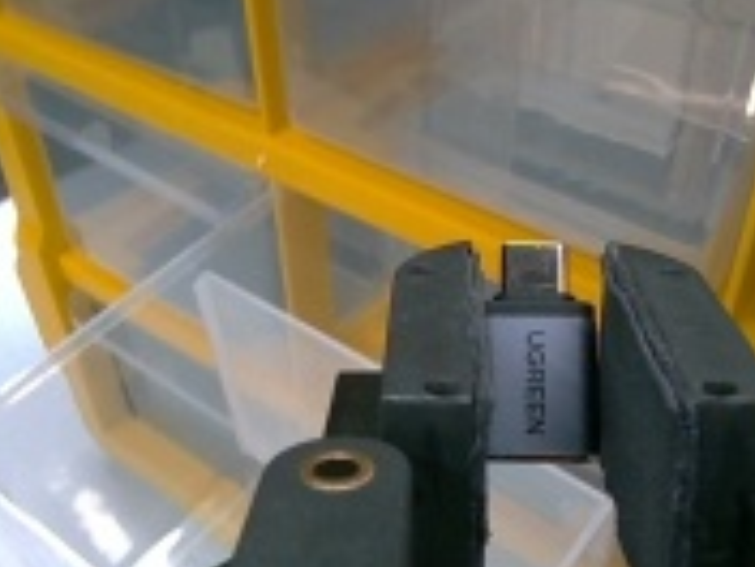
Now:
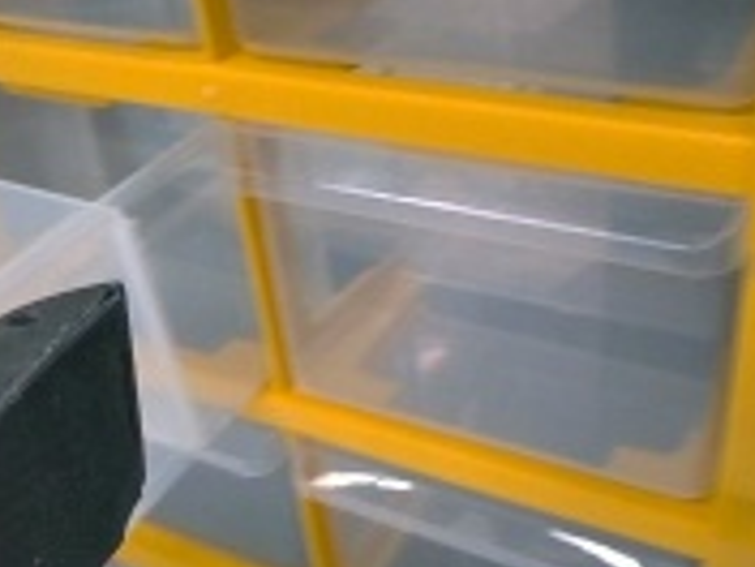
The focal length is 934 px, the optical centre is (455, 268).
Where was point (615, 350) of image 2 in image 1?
out of view
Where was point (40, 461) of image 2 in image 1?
on the gripper
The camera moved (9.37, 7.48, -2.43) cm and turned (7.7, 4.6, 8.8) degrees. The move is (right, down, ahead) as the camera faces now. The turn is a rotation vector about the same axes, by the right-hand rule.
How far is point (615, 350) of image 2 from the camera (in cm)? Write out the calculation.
Match in image 1: out of view, so can't triangulate
Depth ≈ 20.1 cm
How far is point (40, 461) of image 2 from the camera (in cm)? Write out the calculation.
Match in image 1: it moves with the camera, so can't triangulate
Depth ≈ 7.7 cm
